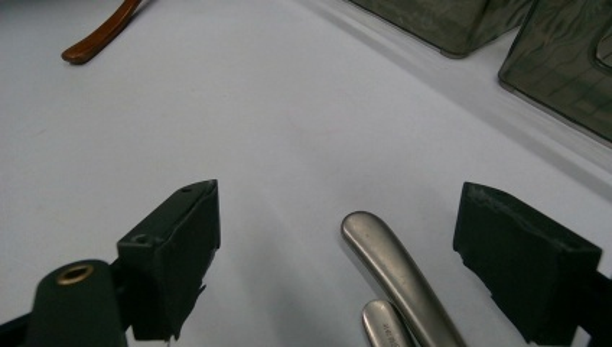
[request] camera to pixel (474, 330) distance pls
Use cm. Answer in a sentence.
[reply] In camera coordinates, pixel (474, 330) has a depth of 10.6 cm.
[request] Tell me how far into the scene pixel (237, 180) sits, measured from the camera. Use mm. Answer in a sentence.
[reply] The range from the camera to pixel (237, 180) is 151 mm.
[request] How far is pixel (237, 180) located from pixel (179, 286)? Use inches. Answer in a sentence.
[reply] The real-world distance between pixel (237, 180) and pixel (179, 286) is approximately 3.4 in.
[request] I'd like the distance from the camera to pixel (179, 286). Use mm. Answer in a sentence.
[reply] Seen from the camera, pixel (179, 286) lies at a depth of 67 mm.
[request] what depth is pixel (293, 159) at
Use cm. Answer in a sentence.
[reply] The camera sees pixel (293, 159) at a depth of 15.7 cm.
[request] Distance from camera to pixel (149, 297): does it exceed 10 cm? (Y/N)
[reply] N
